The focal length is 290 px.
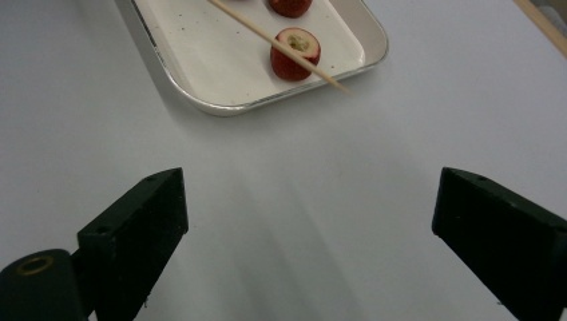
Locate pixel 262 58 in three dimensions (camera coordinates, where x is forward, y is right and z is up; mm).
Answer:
(183, -13, 64)

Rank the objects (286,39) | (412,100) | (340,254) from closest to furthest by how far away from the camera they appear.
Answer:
(340,254), (286,39), (412,100)

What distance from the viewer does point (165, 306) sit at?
0.385 ft

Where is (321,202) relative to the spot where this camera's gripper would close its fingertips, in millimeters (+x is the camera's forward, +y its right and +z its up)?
(44, 12, -16)

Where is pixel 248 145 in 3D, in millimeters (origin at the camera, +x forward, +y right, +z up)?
(158, -19, 8)

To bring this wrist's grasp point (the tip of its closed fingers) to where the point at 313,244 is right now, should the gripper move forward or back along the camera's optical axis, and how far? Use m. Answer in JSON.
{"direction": "forward", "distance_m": 0.033}

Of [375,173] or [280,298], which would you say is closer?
[280,298]

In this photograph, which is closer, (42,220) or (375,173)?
(42,220)

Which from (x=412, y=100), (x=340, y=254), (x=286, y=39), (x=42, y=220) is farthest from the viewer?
(x=412, y=100)

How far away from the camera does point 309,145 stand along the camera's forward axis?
16.9cm

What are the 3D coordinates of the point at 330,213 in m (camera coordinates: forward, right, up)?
(0.155, 0.026, -0.028)

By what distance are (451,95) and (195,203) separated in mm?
204

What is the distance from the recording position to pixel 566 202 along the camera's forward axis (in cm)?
21.0

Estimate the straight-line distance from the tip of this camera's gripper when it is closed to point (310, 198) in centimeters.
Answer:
4.6

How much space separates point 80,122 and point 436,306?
201 millimetres

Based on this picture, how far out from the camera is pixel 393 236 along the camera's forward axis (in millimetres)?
160

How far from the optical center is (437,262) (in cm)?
16.1

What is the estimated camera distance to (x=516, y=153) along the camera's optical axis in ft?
0.711

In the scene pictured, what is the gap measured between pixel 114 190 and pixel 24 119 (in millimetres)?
53

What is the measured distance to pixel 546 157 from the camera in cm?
22.5

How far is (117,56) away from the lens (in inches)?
6.24

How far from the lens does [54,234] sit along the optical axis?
117 millimetres

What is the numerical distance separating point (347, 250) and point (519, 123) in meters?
0.194

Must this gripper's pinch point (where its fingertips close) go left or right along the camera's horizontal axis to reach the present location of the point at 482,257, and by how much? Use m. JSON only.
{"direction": "right", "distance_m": 0.043}

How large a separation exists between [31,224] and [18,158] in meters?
0.031

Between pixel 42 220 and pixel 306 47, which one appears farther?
pixel 306 47

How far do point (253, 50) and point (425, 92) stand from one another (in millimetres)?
131
